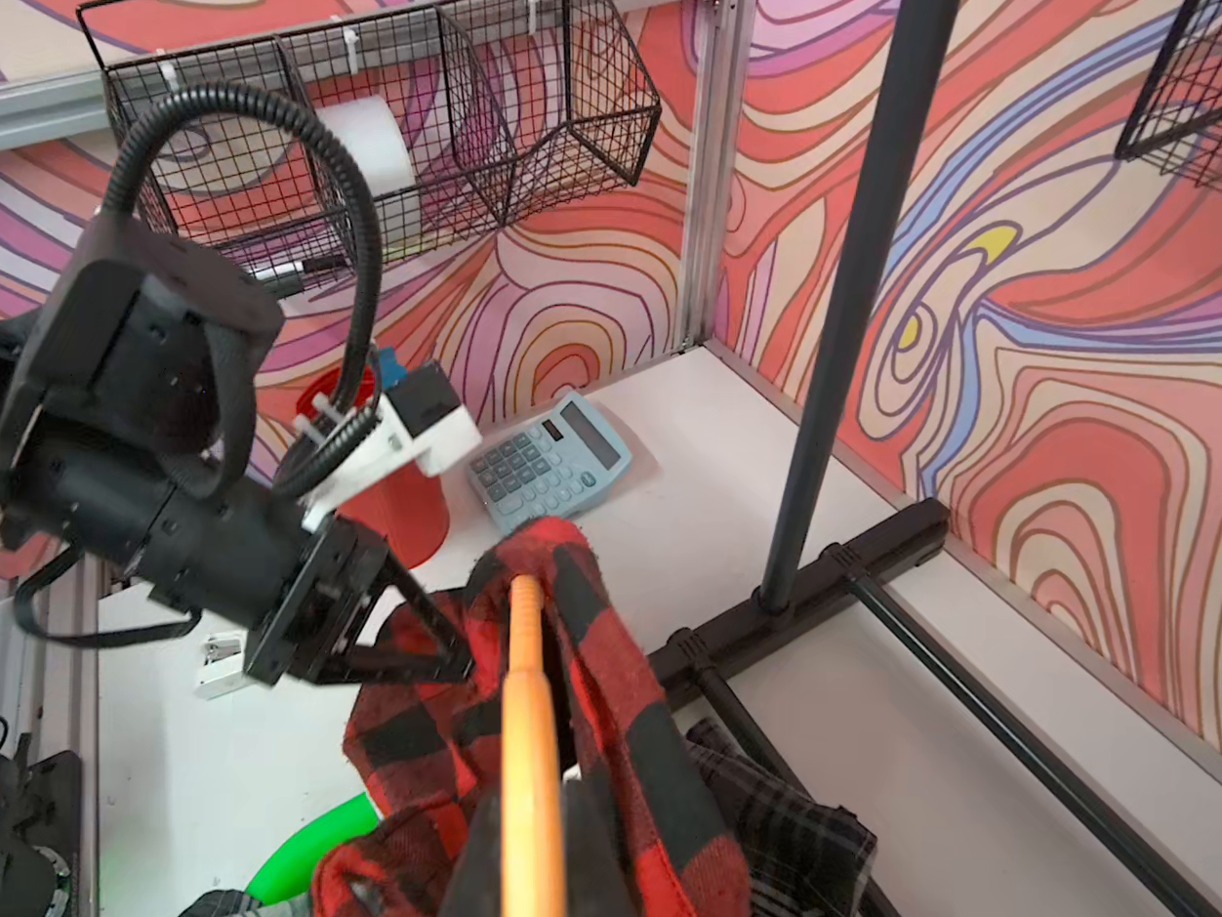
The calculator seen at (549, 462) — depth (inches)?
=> 26.3in
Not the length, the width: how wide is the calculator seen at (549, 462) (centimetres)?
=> 15.0cm
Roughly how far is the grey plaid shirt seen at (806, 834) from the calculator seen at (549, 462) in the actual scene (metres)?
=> 0.590m
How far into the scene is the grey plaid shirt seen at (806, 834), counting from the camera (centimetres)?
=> 8.0cm
